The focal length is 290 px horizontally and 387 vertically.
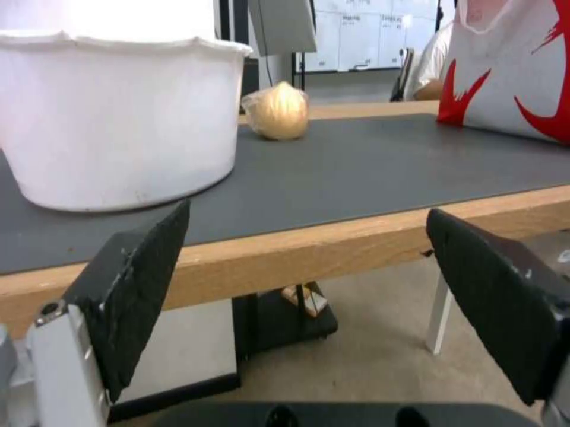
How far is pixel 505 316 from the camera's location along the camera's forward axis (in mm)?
82

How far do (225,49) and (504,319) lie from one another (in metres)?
0.233

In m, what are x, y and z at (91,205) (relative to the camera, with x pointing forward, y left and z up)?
(0.226, 0.153, 0.005)

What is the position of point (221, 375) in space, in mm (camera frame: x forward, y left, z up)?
(1043, 230, -437)

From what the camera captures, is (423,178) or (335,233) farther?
(423,178)

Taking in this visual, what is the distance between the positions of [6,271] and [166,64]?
0.471ft

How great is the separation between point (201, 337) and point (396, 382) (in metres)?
0.738

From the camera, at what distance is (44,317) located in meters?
0.069

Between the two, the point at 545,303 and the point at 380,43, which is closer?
the point at 545,303

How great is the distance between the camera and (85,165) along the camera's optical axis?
8.34 inches

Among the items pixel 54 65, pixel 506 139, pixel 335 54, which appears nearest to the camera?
pixel 54 65

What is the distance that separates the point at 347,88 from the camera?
3138 millimetres

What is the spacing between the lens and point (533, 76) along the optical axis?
395 millimetres

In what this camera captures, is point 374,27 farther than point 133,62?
Yes

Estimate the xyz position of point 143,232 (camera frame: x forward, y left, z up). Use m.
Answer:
(0.100, 0.049, -0.005)

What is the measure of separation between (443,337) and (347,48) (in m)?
2.325

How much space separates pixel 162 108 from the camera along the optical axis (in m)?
0.217

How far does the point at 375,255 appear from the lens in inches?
8.95

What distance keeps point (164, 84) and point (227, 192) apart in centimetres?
9.4

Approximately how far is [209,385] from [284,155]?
34.73 inches

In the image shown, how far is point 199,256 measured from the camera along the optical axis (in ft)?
0.646

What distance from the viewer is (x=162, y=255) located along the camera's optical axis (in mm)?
104

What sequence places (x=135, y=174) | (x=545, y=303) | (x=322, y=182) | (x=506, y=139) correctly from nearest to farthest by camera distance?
(x=545, y=303)
(x=135, y=174)
(x=322, y=182)
(x=506, y=139)
